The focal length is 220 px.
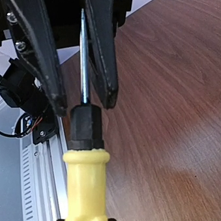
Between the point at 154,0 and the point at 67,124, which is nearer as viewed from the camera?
the point at 67,124

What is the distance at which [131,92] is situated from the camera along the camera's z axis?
417mm

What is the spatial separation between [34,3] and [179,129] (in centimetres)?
28.3

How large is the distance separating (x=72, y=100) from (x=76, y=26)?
0.367m

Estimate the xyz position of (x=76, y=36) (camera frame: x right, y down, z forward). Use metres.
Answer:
(-0.022, -0.051, 0.144)

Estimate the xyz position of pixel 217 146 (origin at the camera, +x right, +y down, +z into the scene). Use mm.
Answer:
(146, 48, 276)

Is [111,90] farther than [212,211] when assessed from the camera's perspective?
No

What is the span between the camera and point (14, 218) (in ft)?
1.210

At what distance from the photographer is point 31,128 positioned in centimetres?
49.0

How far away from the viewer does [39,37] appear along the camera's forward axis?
81mm

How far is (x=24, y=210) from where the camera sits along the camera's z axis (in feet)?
1.210

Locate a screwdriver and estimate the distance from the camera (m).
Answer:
(85, 184), 0.078 m

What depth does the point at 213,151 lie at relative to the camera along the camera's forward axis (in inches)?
10.83

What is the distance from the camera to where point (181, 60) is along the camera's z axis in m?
0.396

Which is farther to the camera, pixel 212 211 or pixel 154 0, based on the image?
pixel 154 0

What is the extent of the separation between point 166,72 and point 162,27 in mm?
150

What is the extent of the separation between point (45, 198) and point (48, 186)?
0.023 meters

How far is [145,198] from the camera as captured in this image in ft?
0.939
